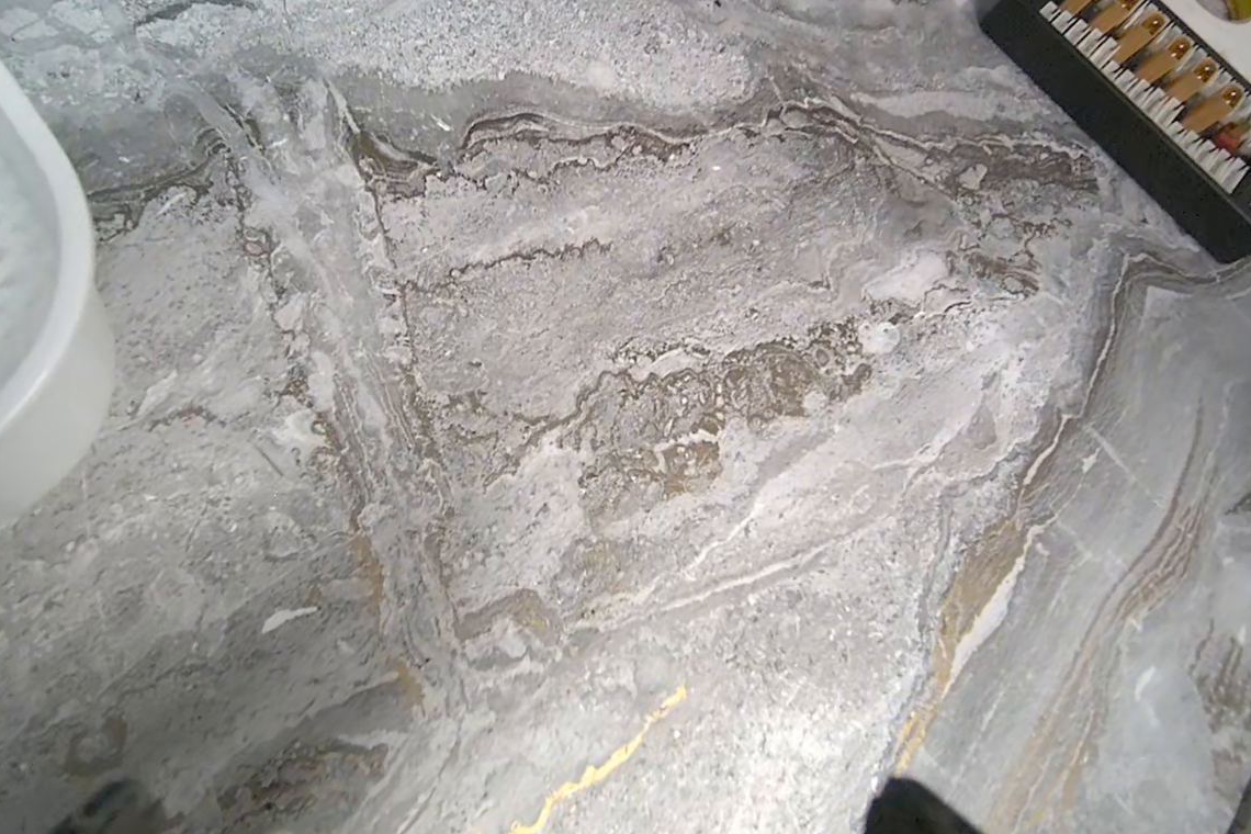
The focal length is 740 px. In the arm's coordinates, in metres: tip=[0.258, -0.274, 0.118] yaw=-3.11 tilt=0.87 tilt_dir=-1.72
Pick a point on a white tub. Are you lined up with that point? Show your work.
White tub: at (26, 427)
Spot straight below the gripper: (435, 777)
Error right in the image ≈ -0.090 m
Error up in the image ≈ 0.064 m
Image right, in the arm's axes = (cos(yaw), sin(yaw)) = (cos(-3.11), sin(-3.11)) = (-1.000, -0.032)
Image up, in the arm's axes = (-sin(yaw), cos(yaw)) = (0.032, -1.000)
Move = error right × image right + error up × image up = -0.090 × (-1.000, -0.032) + 0.064 × (0.032, -1.000) = (0.092, -0.061) m
Target = tip + move = (0.258, -0.274) + (0.092, -0.061) = (0.350, -0.335) m
Length of the move = √(0.092² + (-0.061)²) = 0.110 m
Lined up (within 0.02 m)? 0.110 ≥ 0.02, so no
